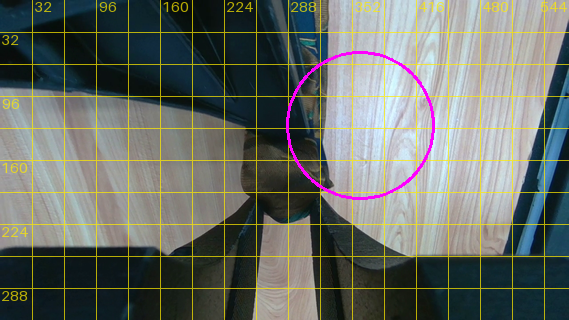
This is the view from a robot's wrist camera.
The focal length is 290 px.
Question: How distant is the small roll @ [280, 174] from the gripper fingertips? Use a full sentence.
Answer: From the fingertips, the distance to the small roll @ [280, 174] comes to 3.1 centimetres.

